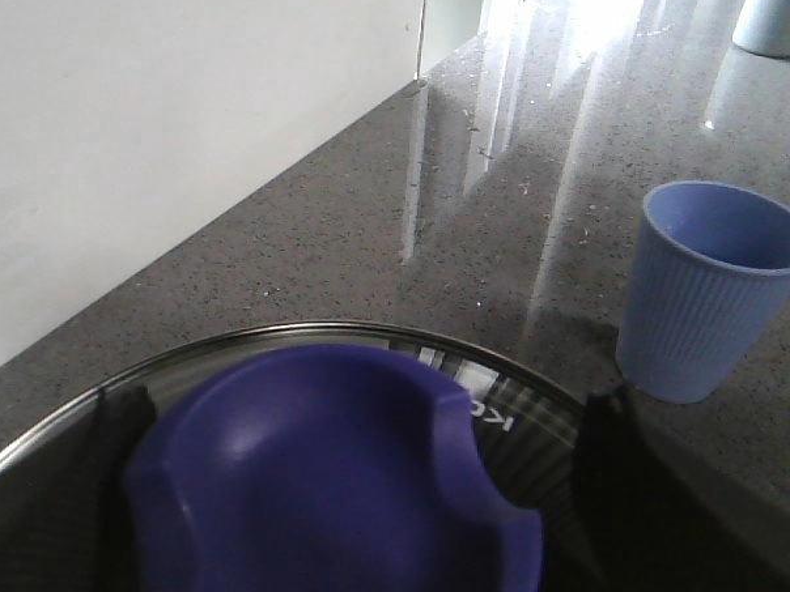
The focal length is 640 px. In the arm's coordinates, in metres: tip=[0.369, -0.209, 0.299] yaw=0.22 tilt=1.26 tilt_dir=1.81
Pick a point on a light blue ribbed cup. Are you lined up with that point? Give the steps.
Light blue ribbed cup: at (709, 275)
Spot straight below the gripper: (369, 435)
Error right in the picture ≈ 0.157 m
Error up in the picture ≈ 0.162 m
Picture right, in the arm's axes = (cos(yaw), sin(yaw)) = (cos(0.22), sin(0.22)) = (0.976, 0.218)
Picture up, in the arm's axes = (-sin(yaw), cos(yaw)) = (-0.218, 0.976)
Move = error right · picture right + error up · picture up = 0.157 · (0.976, 0.218) + 0.162 · (-0.218, 0.976) = (0.118, 0.192) m
Target = tip + move = (0.369, -0.209) + (0.118, 0.192) = (0.487, -0.017) m
Length of the move = √(0.118² + 0.192²) = 0.225 m
Lined up (within 0.02 m)? 0.225 ≥ 0.02, so no
